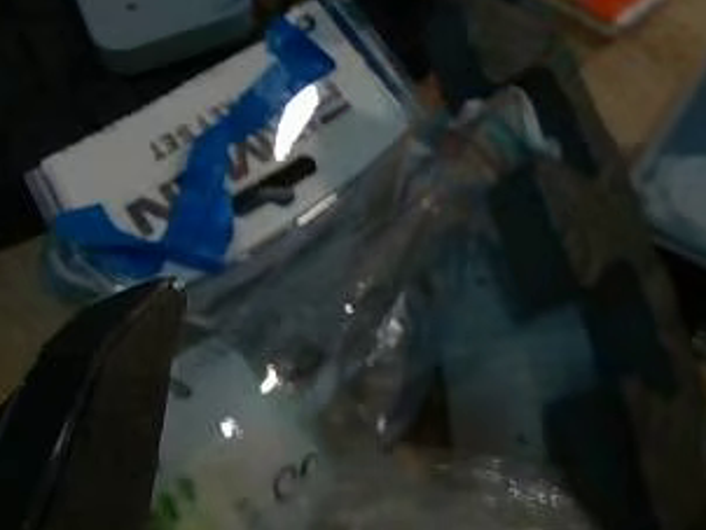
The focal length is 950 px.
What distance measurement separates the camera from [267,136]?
0.268 metres

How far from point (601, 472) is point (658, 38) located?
0.200m

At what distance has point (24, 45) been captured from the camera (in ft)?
0.921

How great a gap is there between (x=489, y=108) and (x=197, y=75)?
9.7 cm

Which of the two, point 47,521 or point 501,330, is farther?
point 501,330

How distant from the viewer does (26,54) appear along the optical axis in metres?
0.279

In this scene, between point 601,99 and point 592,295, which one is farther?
point 601,99

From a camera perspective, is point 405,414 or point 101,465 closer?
point 101,465

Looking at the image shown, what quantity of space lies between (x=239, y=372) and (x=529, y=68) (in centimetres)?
11.1

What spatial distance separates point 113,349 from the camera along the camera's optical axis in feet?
0.282

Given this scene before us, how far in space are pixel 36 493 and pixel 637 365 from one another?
0.518 feet

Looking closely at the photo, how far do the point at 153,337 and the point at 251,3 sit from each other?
213 millimetres

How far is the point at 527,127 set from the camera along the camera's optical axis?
23.4cm

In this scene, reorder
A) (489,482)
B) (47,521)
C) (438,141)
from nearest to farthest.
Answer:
(47,521), (489,482), (438,141)

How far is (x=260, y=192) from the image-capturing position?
0.258 meters

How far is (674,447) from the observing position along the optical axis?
198 mm

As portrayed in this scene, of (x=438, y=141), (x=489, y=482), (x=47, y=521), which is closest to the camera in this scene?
(x=47, y=521)

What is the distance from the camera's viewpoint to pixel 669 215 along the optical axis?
0.245 metres

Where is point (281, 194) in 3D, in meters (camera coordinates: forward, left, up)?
(0.259, 0.019, 0.020)

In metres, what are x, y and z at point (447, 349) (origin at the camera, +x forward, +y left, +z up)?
(0.232, -0.023, -0.020)

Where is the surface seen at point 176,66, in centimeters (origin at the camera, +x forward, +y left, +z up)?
(28.7, 5.4, 6.1)

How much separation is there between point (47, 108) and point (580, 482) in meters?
0.177

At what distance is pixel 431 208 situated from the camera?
0.761ft
